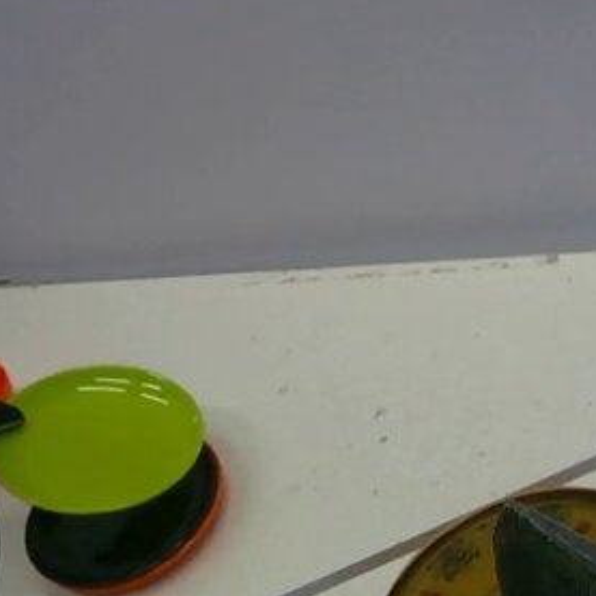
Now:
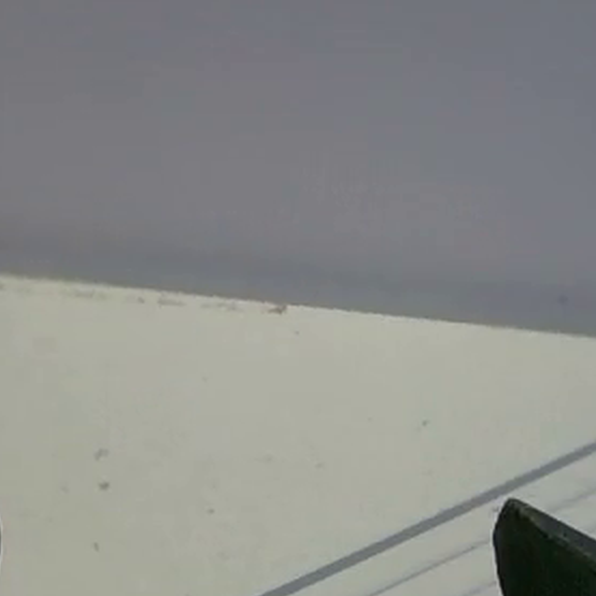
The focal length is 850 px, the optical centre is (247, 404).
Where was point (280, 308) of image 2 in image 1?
[552, 258]
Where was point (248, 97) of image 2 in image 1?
[486, 61]
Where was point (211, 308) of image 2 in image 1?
[483, 269]
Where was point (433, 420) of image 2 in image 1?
out of view
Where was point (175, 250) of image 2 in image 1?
[444, 220]
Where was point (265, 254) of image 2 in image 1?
[532, 208]
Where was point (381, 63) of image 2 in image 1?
out of view
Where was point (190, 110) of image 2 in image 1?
[434, 86]
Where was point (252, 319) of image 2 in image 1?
[524, 273]
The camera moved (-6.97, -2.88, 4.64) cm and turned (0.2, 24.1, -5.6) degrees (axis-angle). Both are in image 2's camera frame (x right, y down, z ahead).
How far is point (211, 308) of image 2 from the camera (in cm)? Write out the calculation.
Same point in image 1: (483, 269)
Lens distortion: small
With the camera's turn undone = (483, 269) rotated by (-0.2, -24.1, 5.6) degrees = (131, 281)
Disparity in x = 131 − 211 = -80 px
Pixels from centre = 131 − 247 = -116 px
Depth = (focal length × move right − pixels from centre × move ahead) ÷ disparity = (850 × (-6.97) − (-116) × 4.64) ÷ (-80) = (-5924.5 − (-538.24)) ÷ (-80) = -5386.26 ÷ (-80) = 67.3 cm
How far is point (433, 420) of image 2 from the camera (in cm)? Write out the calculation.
Same point in image 1: out of view, so can't triangulate
Estimated depth ≈ 58.8 cm
